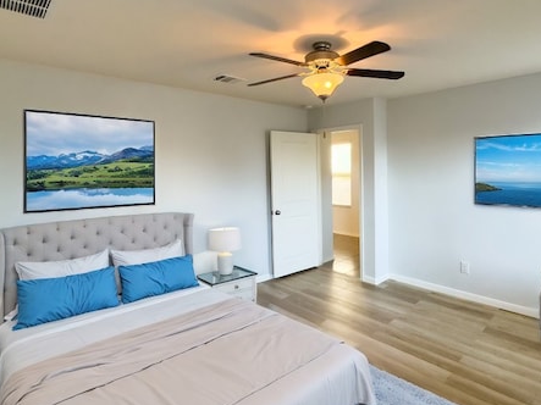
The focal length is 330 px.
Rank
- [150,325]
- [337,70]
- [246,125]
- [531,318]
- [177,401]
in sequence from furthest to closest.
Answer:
[246,125], [531,318], [150,325], [337,70], [177,401]

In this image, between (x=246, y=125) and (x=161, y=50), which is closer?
(x=161, y=50)

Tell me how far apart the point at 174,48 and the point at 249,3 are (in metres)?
1.00

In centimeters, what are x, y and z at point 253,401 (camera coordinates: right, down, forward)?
(-7, 96, 175)

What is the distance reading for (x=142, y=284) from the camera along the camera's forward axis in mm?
3216

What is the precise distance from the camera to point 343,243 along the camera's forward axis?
720 cm

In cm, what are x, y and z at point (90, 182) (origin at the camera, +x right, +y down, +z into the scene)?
(-174, -22, 355)

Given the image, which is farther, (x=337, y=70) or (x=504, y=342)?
(x=504, y=342)

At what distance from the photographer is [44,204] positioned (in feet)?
11.0

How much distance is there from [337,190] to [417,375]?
5.93m

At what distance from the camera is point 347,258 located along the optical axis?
604 cm

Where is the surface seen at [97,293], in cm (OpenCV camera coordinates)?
(-138, 72, 300)

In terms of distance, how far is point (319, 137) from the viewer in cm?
531

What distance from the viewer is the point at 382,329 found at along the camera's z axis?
3.36 metres

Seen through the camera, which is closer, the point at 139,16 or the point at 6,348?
the point at 139,16

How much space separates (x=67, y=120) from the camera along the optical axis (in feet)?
11.1

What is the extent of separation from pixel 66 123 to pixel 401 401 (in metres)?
3.69

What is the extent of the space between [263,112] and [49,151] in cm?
256

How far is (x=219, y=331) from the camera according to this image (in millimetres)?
2496

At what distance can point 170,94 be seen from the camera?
3.97 meters

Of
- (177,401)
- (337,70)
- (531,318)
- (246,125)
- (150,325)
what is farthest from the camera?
(246,125)

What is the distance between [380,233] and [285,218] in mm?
1391

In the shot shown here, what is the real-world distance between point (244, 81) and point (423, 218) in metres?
2.86
